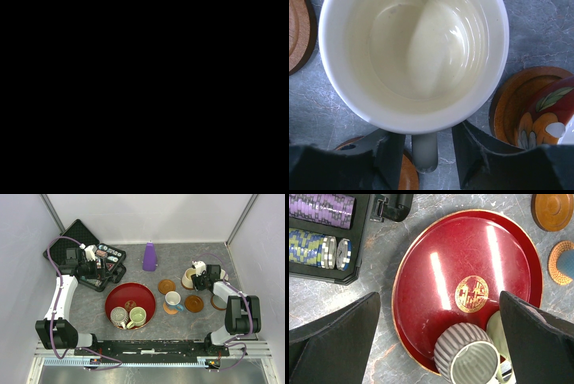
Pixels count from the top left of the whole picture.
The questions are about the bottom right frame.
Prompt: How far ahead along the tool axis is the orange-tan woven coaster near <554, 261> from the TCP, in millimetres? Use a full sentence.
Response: Along the gripper's pointing direction, the orange-tan woven coaster near <554, 261> lies ahead of the fingertips by 218 millimetres.

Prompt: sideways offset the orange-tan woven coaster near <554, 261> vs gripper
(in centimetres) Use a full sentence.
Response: The lateral shift required before the jaws line up with the orange-tan woven coaster near <554, 261> is 25.4 centimetres to the right.

